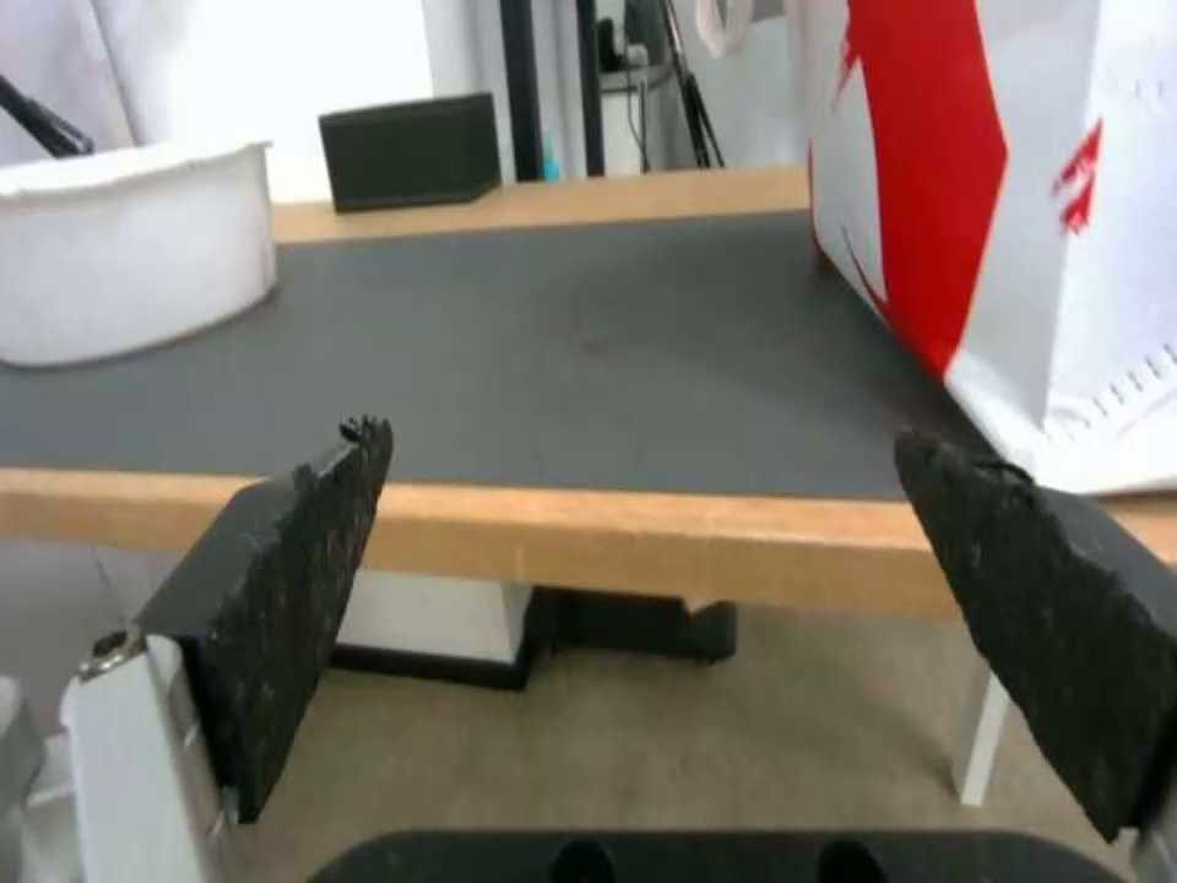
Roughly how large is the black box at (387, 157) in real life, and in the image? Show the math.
True size: about 22.5 cm
Opposite edges: (328, 165), (497, 144)
Size in the image = sqrt((497 - 328)^2 + (165 - 144)^2) = 170 px
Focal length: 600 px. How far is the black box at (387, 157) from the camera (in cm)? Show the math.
Depth = focal length * true size / size in the image = 600 * 22.5 / 170 = 79.4 cm
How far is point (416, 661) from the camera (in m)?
1.339
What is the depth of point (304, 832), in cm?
110.9
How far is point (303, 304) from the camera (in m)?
0.492
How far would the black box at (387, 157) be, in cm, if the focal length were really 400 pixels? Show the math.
Depth = focal length * true size / size in the image = 400 * 22.5 / 170 = 52.9 cm
